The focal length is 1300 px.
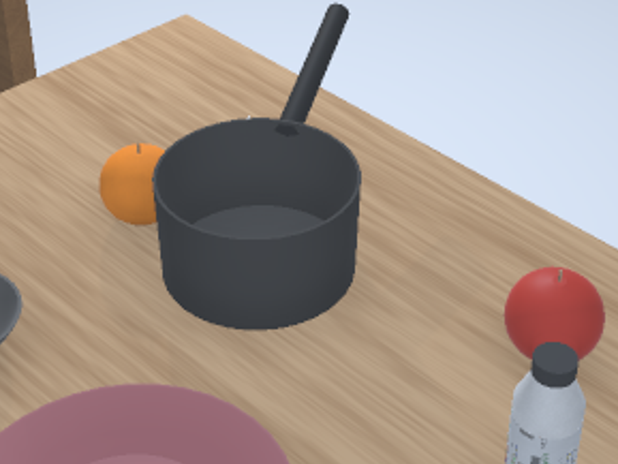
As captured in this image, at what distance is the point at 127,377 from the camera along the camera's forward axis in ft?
3.339

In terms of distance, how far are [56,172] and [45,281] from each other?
6.21 inches

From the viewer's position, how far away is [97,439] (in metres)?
0.956

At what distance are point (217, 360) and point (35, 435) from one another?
0.156 metres

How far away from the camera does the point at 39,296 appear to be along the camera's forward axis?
1092 millimetres

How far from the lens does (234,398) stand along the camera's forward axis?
3.280 feet

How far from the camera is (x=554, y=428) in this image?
86.0cm

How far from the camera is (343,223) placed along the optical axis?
40.75 inches

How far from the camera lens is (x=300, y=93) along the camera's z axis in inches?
45.35

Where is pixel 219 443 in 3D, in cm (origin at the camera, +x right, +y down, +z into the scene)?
(-6.4, 15.1, 94.7)

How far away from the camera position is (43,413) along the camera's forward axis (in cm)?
95.6

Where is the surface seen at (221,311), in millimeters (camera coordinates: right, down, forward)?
(-70, 63, 1052)
